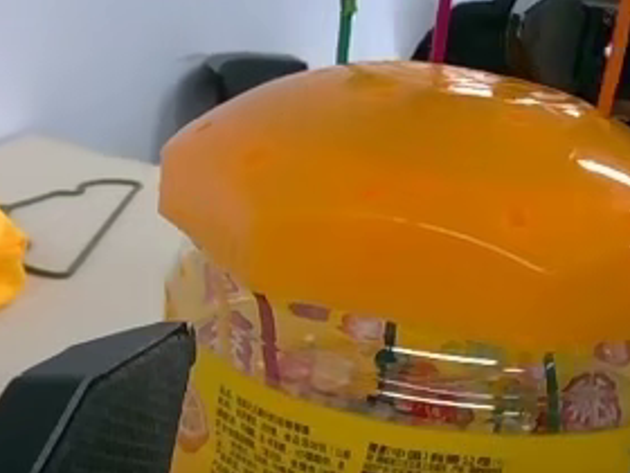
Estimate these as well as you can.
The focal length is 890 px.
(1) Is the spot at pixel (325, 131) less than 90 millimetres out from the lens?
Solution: No.
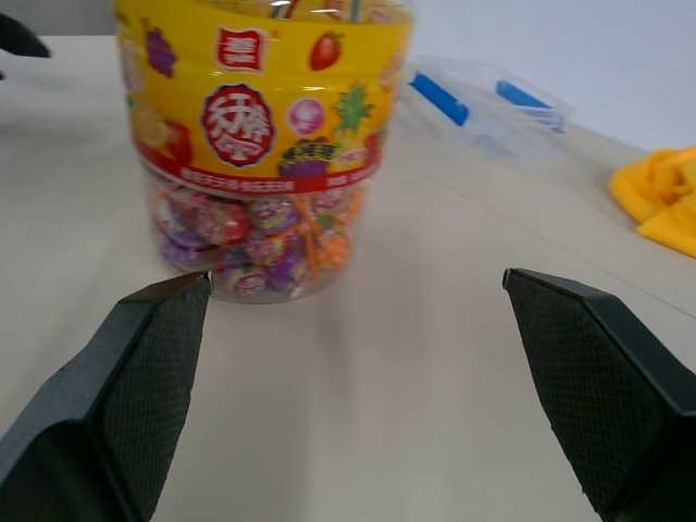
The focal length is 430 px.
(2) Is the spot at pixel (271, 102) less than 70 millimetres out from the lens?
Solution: No.
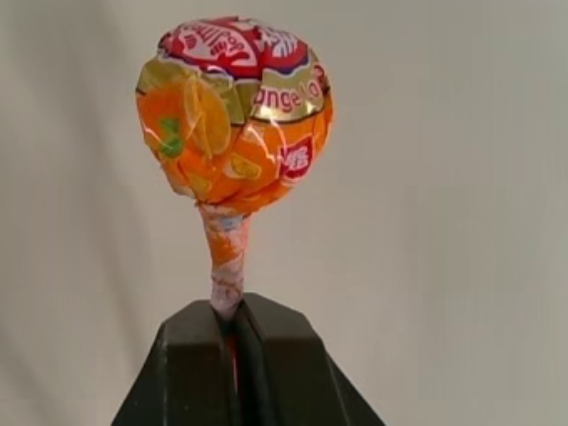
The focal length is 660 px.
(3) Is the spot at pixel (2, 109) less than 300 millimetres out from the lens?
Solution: Yes.
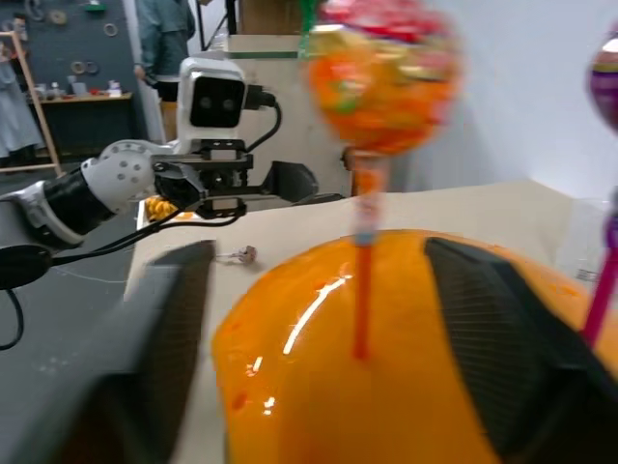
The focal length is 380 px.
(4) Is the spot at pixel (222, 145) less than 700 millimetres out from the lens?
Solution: Yes.
